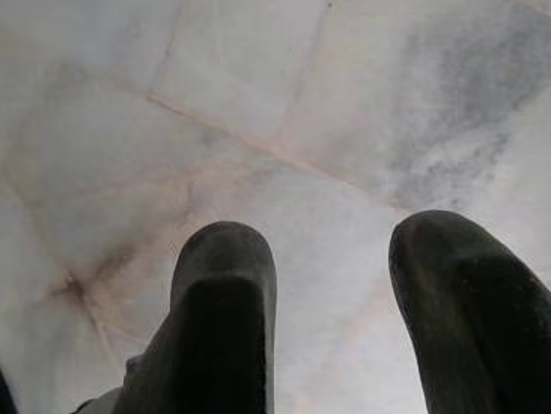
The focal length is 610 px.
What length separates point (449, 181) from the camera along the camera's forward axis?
0.65 meters

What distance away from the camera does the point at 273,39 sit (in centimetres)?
65.6

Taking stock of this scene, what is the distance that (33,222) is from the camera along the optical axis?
649 mm

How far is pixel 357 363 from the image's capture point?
643mm

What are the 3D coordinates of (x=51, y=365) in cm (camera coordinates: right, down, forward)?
(-24.2, 17.2, 64.7)

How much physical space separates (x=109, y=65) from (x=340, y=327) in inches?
14.84

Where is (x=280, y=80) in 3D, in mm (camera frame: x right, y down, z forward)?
(6, -135, 653)

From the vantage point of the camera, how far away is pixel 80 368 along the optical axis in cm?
64.7

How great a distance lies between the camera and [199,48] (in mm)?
656

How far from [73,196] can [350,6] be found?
0.36 metres

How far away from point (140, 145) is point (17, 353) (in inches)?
10.33

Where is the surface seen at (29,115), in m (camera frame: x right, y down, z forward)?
(-0.267, -0.099, 0.654)

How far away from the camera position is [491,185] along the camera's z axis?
2.134 feet

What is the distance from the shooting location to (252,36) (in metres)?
0.66

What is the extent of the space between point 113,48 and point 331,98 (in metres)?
0.24

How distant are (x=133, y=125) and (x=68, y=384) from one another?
28.9 centimetres

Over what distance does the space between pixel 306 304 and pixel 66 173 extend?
0.29 m

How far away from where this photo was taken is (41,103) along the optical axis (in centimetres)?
65.5
